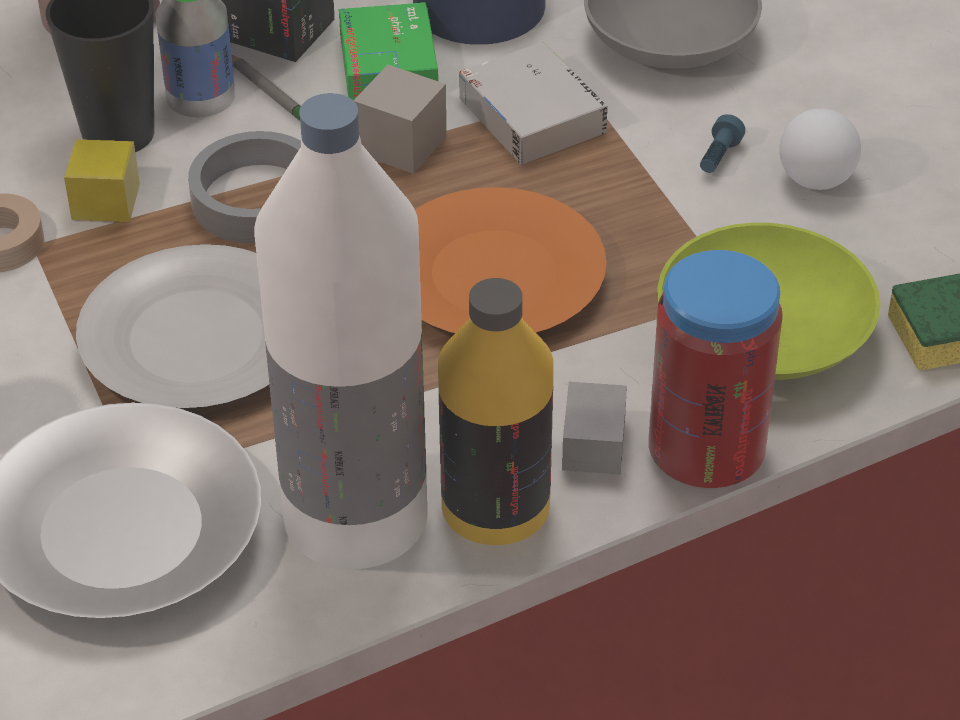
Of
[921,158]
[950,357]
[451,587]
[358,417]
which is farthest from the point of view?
[921,158]

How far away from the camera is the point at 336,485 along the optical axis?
4.191 feet

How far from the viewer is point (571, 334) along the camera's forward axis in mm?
1471

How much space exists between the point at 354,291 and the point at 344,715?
1113 mm

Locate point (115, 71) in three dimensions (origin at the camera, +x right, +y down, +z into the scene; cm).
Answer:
(-25.2, -19.9, 154.3)

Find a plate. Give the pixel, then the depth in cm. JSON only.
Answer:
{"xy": [178, 327], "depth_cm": 147.2}

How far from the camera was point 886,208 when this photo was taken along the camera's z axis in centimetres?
156.0

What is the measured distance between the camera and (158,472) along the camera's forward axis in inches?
54.32

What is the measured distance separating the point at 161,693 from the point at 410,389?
0.22 m

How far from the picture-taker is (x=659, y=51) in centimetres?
168.3

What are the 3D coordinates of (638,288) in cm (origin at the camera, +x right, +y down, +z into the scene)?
(10.7, -4.8, 150.2)

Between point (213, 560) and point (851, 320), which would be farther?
point (851, 320)

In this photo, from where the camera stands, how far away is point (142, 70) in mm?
1559

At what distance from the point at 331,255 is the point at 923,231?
21.34 inches

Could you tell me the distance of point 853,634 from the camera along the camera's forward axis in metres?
2.28

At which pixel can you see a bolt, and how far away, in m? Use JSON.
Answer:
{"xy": [724, 138], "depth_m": 1.589}

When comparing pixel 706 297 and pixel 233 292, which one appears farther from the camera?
pixel 233 292

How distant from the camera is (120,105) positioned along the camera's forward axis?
1.57 m

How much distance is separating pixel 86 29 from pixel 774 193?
50.2cm
